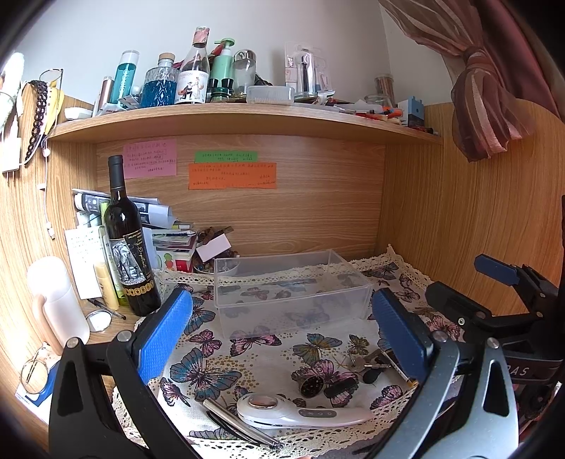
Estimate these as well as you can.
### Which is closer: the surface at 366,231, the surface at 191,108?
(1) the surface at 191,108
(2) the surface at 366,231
1

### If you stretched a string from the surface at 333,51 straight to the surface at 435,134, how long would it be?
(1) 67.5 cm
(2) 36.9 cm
2

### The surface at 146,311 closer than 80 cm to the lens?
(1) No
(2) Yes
2

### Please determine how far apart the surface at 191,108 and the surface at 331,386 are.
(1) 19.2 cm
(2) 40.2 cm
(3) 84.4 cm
2

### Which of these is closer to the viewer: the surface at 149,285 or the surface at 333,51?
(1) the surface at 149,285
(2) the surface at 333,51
1

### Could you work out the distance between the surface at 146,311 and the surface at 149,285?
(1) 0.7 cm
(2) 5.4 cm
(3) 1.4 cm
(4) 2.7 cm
2

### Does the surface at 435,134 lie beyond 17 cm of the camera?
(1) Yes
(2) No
1

